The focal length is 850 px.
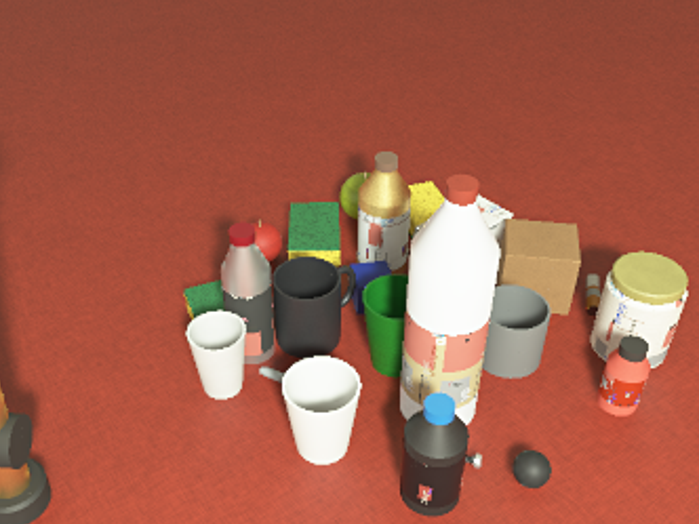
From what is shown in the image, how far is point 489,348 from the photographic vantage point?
102.1 centimetres

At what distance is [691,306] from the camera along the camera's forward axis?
3.745ft

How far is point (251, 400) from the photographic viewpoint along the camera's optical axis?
3.281ft

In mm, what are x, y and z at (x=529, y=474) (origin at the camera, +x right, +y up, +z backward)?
(186, -221, -888)

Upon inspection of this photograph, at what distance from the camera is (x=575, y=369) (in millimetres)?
1049

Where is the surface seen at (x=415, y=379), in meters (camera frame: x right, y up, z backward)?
(0.072, -0.129, -0.930)

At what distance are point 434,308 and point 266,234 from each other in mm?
383

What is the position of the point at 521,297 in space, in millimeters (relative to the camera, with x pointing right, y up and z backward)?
(210, -44, -1055)

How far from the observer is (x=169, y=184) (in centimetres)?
135.7

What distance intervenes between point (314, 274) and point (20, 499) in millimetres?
437

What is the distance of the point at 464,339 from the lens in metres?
0.876

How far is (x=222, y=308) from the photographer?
108.1 centimetres

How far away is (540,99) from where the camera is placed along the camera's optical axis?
5.167 feet

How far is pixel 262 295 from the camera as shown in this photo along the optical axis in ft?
3.231
